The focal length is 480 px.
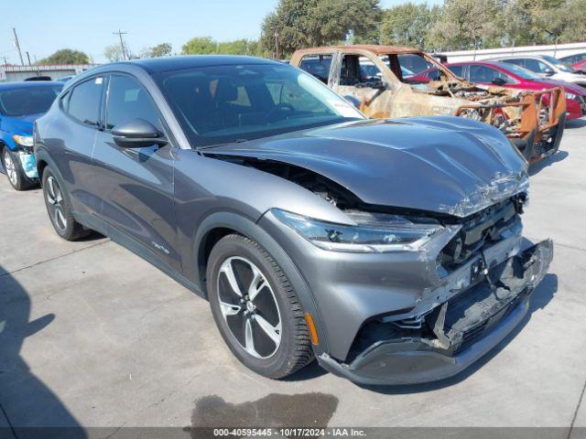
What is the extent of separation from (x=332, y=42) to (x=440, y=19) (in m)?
14.0

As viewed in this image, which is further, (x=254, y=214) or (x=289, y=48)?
(x=289, y=48)

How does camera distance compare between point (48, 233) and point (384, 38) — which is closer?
point (48, 233)

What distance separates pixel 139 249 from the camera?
362cm

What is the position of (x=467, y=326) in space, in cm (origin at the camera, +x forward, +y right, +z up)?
(238, 86, -53)

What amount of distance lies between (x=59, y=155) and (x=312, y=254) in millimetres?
3284

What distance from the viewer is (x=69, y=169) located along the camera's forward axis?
4.37 meters

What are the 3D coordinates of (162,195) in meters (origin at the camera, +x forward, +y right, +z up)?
(3.07, -0.83, 0.15)

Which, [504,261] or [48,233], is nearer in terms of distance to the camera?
[504,261]

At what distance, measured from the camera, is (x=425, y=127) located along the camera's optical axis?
10.00ft

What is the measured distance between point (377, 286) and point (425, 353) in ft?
1.30

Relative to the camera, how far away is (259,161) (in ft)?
8.61

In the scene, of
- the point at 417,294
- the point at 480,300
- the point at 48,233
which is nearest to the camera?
the point at 417,294

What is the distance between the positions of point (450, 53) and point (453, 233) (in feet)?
135

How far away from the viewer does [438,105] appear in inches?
285

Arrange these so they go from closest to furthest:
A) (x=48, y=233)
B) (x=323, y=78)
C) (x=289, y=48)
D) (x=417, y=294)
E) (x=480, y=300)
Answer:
(x=417, y=294)
(x=480, y=300)
(x=48, y=233)
(x=323, y=78)
(x=289, y=48)

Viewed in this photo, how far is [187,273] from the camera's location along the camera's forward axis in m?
3.09

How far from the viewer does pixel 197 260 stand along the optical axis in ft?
9.61

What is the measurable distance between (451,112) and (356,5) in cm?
4513

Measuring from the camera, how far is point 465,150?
2676 mm

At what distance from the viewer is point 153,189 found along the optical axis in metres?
3.15

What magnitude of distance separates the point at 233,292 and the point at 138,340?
3.06ft

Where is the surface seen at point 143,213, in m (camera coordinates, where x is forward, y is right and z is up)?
(3.37, -1.04, 0.04)
